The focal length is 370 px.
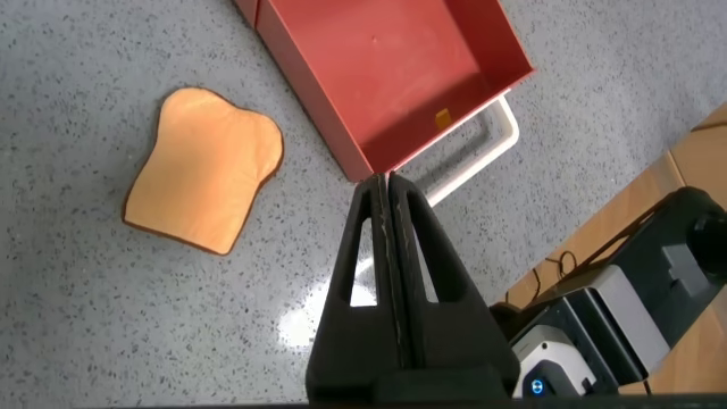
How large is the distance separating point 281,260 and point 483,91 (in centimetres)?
26.9

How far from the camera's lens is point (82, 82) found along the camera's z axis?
27.3 centimetres

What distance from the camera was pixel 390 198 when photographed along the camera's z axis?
108 mm

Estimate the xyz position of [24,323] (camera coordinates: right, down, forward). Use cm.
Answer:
(-23.1, 8.3, 25.3)

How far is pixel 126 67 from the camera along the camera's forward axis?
0.28m

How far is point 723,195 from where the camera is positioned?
1648 mm

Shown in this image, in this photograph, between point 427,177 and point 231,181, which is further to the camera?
point 427,177

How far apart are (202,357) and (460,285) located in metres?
0.27

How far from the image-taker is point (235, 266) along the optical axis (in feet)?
0.99

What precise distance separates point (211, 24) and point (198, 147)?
0.11 metres

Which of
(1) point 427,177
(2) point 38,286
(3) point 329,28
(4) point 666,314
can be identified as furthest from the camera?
(4) point 666,314

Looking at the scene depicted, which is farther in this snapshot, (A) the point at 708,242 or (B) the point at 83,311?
(A) the point at 708,242

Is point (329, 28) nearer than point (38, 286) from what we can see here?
No

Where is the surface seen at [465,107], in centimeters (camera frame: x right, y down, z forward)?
(11.2, -9.9, 37.7)

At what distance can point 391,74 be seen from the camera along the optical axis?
0.35 m

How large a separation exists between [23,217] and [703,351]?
2.55 meters

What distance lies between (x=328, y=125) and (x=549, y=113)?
0.909 feet

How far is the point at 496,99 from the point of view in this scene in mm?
319

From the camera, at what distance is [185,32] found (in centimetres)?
29.9

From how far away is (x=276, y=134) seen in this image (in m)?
0.29

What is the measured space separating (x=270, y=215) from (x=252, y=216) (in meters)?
0.01

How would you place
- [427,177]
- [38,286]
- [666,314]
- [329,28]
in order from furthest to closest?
[666,314], [427,177], [329,28], [38,286]

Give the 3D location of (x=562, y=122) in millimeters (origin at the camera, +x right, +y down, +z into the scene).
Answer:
(242, -95, 428)
